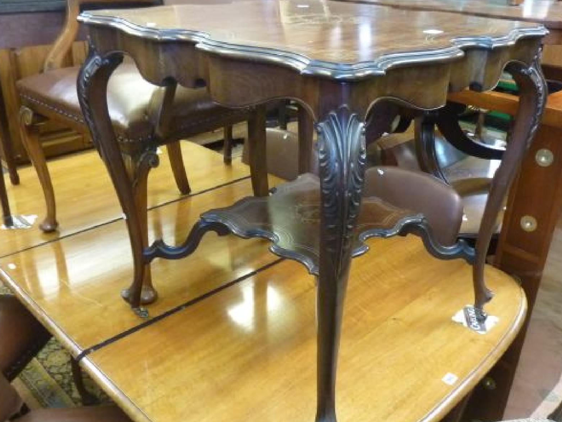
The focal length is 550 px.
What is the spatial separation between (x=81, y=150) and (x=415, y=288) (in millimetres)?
1975

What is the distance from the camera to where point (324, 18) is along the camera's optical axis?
3.14ft

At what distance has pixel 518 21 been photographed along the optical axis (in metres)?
0.99

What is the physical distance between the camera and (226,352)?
1036 mm

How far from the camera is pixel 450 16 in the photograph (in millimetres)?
1007

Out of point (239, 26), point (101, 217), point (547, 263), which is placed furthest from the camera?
point (101, 217)

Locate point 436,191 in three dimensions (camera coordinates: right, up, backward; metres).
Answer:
(0.38, 0.05, -1.33)

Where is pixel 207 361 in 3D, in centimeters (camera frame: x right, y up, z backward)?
(-13, -28, -101)

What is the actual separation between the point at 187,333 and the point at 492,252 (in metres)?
0.88

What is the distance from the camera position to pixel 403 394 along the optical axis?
0.93m

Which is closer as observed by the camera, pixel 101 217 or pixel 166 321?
pixel 166 321

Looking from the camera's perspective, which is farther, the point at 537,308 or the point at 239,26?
the point at 537,308

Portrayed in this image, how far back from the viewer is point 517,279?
1.25 metres

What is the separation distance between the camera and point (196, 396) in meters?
0.92

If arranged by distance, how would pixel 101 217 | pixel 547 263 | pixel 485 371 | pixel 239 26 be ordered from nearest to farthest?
pixel 239 26, pixel 485 371, pixel 547 263, pixel 101 217

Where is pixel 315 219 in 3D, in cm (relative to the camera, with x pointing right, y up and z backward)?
(7, -2, -110)

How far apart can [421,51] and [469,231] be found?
3.03ft

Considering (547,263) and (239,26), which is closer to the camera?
(239,26)

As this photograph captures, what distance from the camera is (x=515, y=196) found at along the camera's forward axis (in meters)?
1.18

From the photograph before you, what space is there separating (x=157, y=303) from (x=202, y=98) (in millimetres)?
472

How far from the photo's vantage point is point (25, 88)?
1394mm

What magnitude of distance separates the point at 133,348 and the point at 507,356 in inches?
33.9

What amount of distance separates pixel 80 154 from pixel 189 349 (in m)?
1.63
